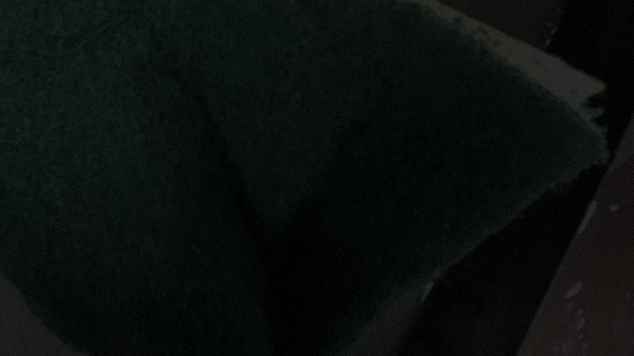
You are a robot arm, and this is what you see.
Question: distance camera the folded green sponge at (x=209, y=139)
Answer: 8 centimeters

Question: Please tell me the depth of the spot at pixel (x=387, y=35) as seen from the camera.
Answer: 7 centimeters

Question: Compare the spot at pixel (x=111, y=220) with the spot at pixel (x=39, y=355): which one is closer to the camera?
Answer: The spot at pixel (x=111, y=220)

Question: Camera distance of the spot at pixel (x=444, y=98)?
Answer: 7 centimeters

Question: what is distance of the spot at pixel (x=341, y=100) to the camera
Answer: 8 centimeters

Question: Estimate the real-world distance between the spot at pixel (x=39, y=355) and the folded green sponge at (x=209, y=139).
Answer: 12 centimeters

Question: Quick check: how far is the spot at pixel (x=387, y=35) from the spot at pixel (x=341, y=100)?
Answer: 1 centimeter

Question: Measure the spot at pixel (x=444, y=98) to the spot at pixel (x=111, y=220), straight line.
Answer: 4 centimeters

